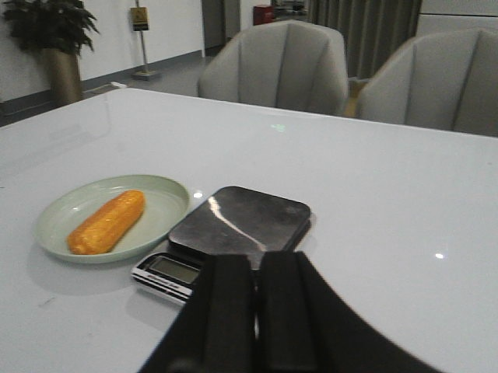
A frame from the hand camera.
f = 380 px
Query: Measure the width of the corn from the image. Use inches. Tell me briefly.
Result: 1.7 in wide.
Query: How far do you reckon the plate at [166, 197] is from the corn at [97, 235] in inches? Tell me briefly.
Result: roughly 5.6 in
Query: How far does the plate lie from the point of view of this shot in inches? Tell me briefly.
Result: Depth: 22.5 in.
